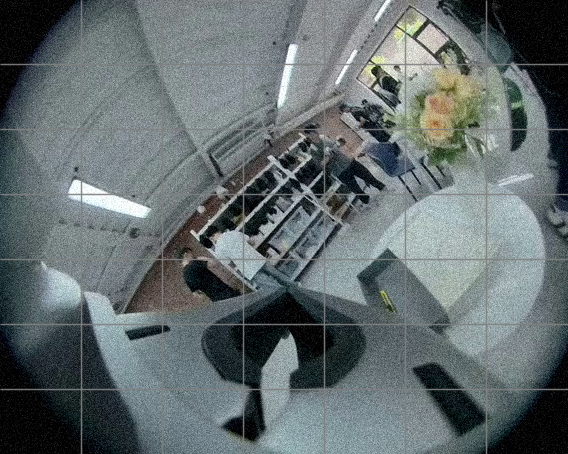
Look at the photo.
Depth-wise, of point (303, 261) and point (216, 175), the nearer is point (303, 261).
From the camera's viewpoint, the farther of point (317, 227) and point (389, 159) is point (317, 227).
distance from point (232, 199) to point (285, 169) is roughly 1.15 m
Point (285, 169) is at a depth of 2.52 m.
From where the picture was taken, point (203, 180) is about 2.70 m away.
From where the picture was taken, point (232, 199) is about 2.21 m away.
